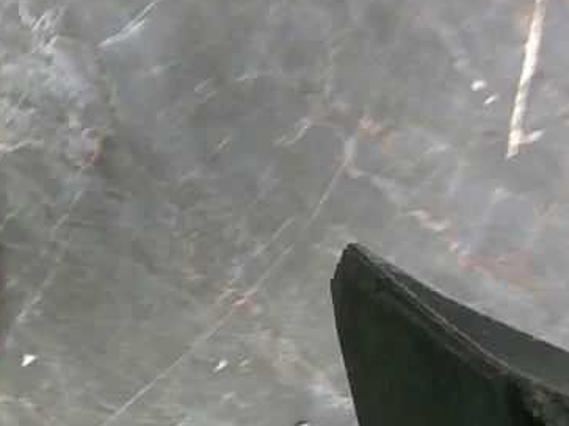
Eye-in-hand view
3D distance between pixel (154, 162) and pixel (68, 243): 3 cm
depth of pixel (121, 60): 16 cm
pixel (279, 55) observed depth: 18 cm
depth to pixel (127, 320): 19 cm
pixel (68, 243) z-depth: 17 cm
